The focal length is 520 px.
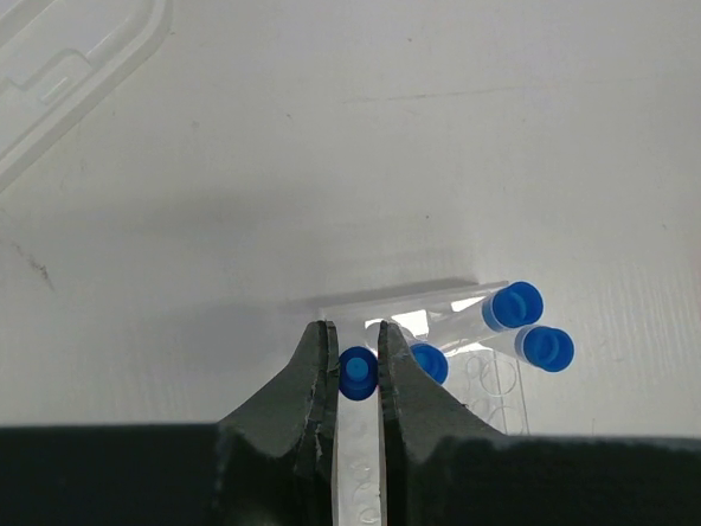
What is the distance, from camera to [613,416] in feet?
0.761

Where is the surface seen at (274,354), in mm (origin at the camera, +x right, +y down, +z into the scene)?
(-33, 40, 226)

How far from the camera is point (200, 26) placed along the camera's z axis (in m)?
0.238

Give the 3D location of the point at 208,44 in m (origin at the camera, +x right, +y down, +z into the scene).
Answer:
(-0.064, -0.100, 0.238)

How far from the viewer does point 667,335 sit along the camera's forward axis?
0.237m

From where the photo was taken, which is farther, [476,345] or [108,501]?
[476,345]

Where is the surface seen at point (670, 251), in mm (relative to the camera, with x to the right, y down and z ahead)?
(154, -5, 241)

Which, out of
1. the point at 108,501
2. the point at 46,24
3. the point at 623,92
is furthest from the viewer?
the point at 623,92

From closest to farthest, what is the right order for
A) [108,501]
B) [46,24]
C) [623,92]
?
[108,501], [46,24], [623,92]

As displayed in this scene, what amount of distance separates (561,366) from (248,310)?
135mm

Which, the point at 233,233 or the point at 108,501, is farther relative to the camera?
the point at 233,233

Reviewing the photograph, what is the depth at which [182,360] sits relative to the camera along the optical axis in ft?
0.734

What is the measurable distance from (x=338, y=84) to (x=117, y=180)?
0.107m

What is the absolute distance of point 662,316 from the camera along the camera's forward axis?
0.237m

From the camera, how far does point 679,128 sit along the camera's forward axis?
0.247m

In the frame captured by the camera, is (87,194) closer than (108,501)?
No

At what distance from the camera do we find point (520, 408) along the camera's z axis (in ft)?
0.753

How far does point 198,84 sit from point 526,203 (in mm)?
160

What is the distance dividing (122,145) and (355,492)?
184 millimetres

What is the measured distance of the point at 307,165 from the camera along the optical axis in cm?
23.5

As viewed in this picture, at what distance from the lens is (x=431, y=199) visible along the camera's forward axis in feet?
0.776

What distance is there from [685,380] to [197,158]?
0.817 feet

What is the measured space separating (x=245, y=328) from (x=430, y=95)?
0.448ft
